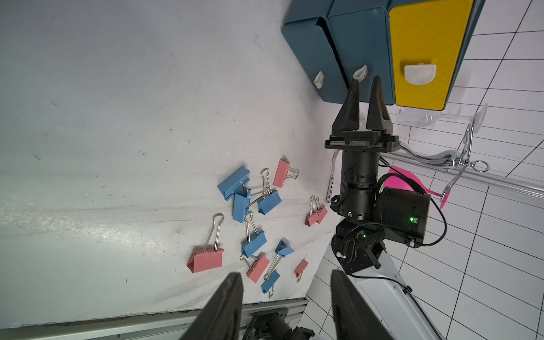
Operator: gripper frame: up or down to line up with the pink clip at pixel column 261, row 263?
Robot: down
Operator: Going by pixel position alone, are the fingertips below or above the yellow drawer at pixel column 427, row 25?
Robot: below
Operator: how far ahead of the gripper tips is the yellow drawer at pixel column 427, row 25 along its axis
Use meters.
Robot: 0.188 meters
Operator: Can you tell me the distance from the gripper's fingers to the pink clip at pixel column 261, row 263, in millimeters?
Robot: 360 millimeters
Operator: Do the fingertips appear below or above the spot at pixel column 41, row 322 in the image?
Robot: above
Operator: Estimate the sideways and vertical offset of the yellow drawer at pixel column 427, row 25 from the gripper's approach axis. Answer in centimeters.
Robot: 15.8 centimeters right / 12.7 centimeters up
